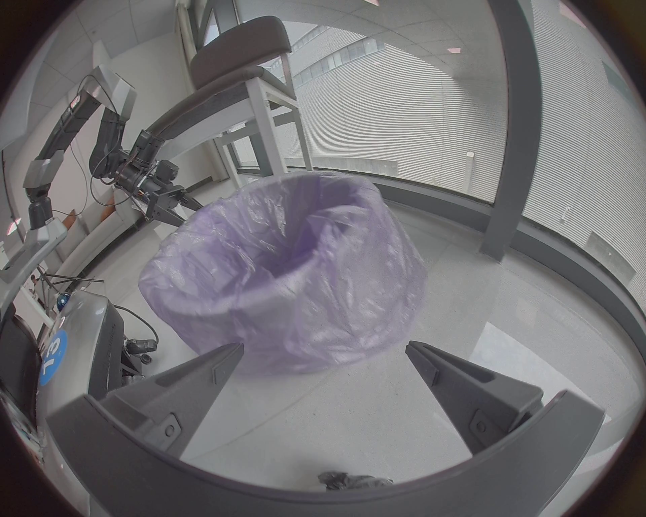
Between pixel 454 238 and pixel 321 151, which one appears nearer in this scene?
pixel 454 238

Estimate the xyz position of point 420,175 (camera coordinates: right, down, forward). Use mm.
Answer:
(337, -285, 513)

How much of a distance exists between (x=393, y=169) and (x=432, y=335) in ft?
1.911

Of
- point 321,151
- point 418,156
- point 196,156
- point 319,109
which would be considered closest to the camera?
point 418,156

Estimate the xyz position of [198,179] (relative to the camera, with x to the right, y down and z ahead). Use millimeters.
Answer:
(-1816, -1174, 2116)

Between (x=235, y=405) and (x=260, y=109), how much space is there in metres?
0.509

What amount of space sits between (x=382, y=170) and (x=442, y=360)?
0.721m

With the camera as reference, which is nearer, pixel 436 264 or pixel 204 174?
pixel 436 264

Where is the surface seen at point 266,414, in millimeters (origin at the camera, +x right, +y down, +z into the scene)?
(-83, 237, 207)

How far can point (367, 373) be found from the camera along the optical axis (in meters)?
0.235

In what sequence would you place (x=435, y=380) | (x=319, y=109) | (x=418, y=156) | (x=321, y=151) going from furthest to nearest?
(x=321, y=151)
(x=319, y=109)
(x=418, y=156)
(x=435, y=380)

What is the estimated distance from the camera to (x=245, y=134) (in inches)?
21.34

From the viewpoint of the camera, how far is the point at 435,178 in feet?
1.552

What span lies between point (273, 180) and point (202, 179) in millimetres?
2764

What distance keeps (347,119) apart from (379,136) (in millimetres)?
172

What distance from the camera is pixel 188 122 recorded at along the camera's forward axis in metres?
0.259

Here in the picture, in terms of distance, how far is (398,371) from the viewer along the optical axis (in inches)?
8.84

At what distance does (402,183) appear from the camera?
0.560 m

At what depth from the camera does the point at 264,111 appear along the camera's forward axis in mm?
246

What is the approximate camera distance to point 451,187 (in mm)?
445

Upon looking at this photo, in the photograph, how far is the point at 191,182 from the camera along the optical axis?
82.32 inches

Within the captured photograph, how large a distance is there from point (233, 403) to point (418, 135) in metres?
0.807

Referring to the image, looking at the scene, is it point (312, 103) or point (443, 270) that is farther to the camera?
point (312, 103)
